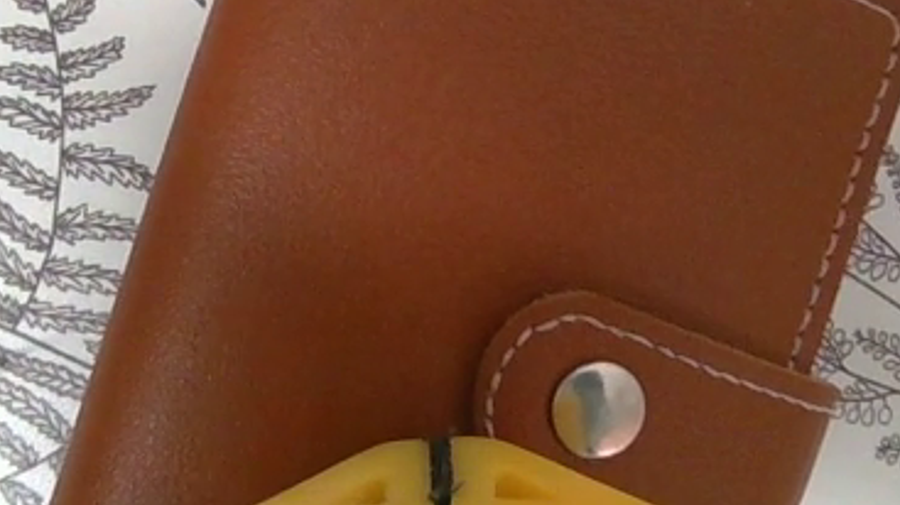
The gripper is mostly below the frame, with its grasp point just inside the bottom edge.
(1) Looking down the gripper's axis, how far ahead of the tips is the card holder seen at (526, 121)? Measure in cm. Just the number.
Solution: 1.9
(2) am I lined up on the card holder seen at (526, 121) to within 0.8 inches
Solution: No.
